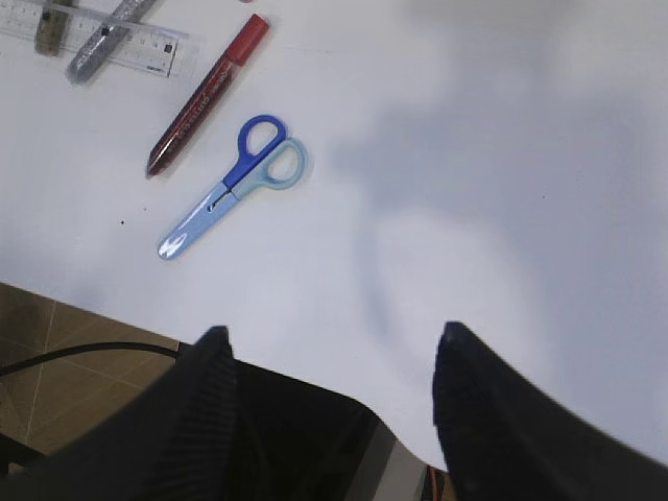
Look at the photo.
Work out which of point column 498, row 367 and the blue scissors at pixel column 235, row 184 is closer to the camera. Point column 498, row 367
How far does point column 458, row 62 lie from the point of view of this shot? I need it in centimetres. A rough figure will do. Around 31 cm
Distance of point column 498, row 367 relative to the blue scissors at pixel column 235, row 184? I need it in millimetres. Around 267 mm
